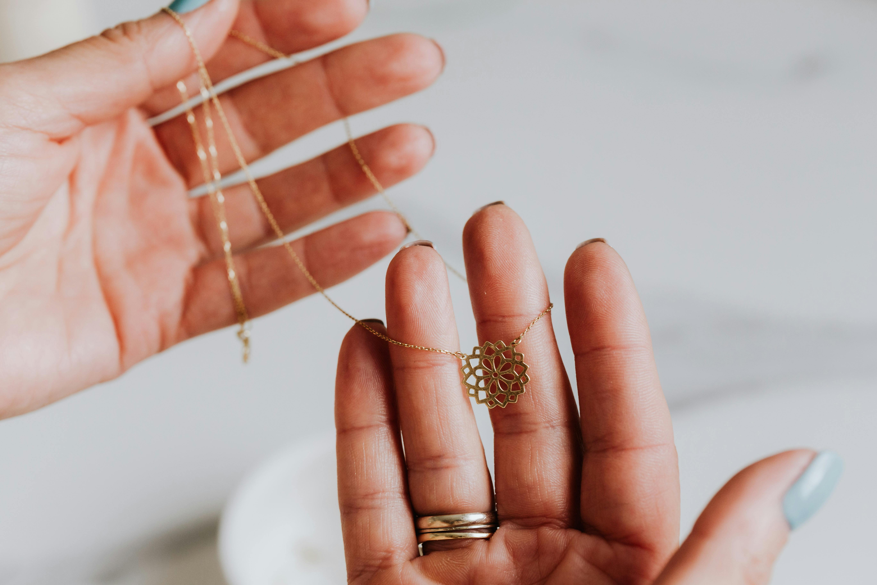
Q1. I want to know how far the gold mandala pendant @ (494, 375) is from the stacked gold ring @ (456, 526). Roughly is fine.
A1. 4 centimeters

Q2. Not the pixel distance, the real one: how far is the point at (22, 341) from the gold necklace @ (478, 368)? Roughly is fine.
A2. 11 centimeters

Q3. The gold necklace is how far from the camera? Roughly is fine.
A3. 24 centimeters

Q4. I'd like to know the distance between the point at (585, 314) and the point at (308, 497). Roughly is fine.
A4. 11 centimeters

Q5. Guess how far the stacked gold ring is from the lens. Roughly is fine.
A5. 23 centimeters

Q6. For the gold mandala pendant @ (494, 375) and the point at (308, 497), which is farther from the camera?
A6. The point at (308, 497)

Q7. depth from camera for the point at (52, 467)
Roughly is fine.
A7. 33 centimeters

